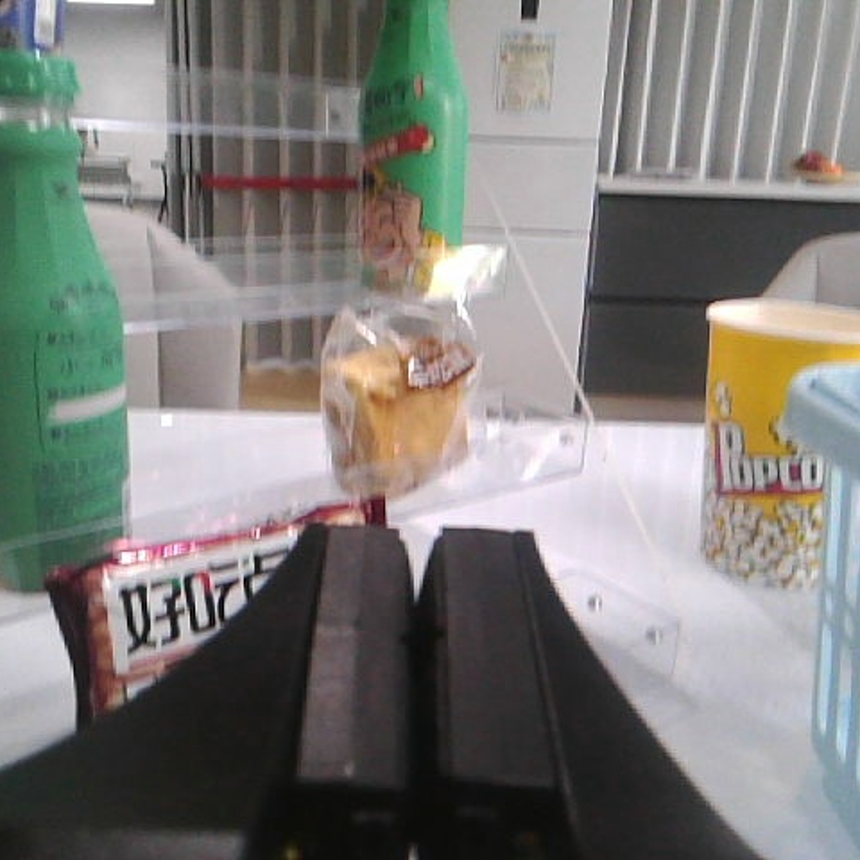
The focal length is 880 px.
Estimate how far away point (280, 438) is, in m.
0.879
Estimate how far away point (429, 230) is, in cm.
53.2
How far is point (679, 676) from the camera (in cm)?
50.1
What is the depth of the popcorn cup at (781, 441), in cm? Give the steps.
True size ≈ 20.5 cm
Opposite edges: (756, 580), (807, 303)
Apparent size = √((807 − 756)² + (580 − 303)²) = 282 px
Distance from the camera = focal length × true size ÷ apparent size = 880 × 20.5 ÷ 282 = 64.0 cm
